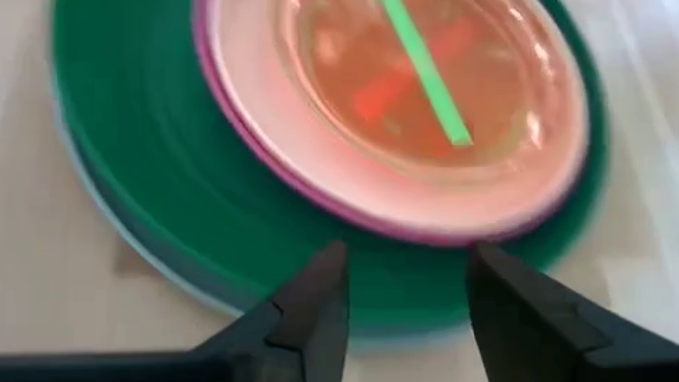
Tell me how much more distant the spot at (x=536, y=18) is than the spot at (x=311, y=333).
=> 168 millimetres
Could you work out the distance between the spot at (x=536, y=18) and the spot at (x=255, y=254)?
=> 192 millimetres
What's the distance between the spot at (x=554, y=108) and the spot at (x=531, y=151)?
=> 30 millimetres
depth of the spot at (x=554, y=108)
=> 219 millimetres
